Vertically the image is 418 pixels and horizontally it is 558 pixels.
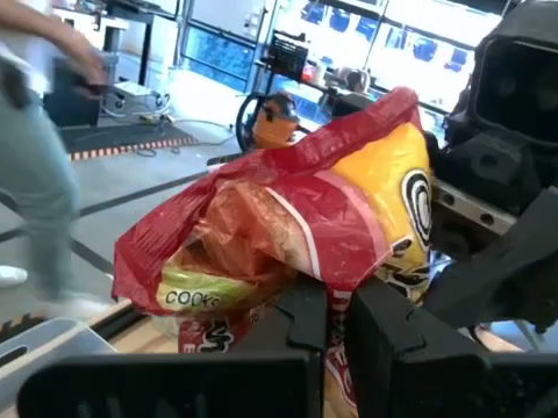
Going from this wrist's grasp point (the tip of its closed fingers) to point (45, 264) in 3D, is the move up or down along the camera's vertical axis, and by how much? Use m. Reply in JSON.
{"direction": "down", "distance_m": 0.181}

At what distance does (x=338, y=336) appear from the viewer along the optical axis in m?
0.09

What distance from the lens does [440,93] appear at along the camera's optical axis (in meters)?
3.76

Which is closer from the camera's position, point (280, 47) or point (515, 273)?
point (515, 273)

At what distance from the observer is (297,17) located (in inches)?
153.29

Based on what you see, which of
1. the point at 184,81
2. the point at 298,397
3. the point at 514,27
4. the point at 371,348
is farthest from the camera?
the point at 184,81

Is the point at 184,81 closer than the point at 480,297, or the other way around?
the point at 480,297

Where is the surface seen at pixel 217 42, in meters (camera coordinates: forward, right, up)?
(4.236, -0.675, 1.858)

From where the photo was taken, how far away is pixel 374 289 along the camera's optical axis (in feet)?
0.27

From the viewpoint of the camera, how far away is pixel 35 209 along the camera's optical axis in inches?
49.86

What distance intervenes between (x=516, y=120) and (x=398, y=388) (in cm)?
15.9

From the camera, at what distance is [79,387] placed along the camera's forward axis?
36mm

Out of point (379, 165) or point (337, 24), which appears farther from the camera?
point (337, 24)

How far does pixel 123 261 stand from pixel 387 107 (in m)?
0.09

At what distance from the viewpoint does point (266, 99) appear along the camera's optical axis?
11.635 feet

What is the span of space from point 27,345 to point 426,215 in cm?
41.2

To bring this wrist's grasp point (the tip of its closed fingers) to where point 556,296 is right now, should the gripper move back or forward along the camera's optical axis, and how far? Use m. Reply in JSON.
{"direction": "forward", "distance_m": 0.038}

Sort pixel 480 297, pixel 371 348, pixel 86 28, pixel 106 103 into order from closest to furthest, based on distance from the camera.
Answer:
pixel 371 348
pixel 480 297
pixel 86 28
pixel 106 103

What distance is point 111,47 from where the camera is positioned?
336.2 cm

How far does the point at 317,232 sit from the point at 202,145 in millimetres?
3731

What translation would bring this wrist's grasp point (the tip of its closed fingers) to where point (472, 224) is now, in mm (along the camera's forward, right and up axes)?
(77, 83, 12)

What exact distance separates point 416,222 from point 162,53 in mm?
4512

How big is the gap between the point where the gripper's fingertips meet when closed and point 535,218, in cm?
9.2

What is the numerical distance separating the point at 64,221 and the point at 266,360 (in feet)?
4.92

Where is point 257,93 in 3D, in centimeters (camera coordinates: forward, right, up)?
(385.3, -21.3, 117.5)

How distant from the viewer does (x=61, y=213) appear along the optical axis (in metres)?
1.31

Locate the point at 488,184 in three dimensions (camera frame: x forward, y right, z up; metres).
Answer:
(0.174, 0.100, 0.012)
